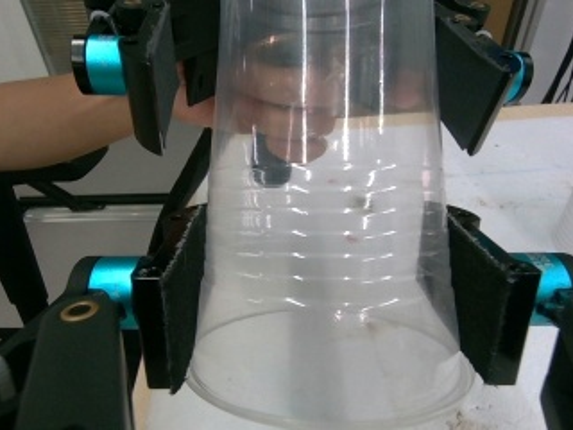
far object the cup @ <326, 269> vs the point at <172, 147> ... The point at <172, 147>
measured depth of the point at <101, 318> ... 5.9 centimetres
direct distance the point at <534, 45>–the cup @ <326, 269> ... 217.8 centimetres
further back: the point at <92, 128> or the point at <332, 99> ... The point at <92, 128>
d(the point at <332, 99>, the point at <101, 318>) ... 5.5 centimetres
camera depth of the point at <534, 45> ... 177.9 centimetres
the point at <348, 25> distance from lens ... 7.2 centimetres
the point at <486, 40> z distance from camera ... 10.4 centimetres
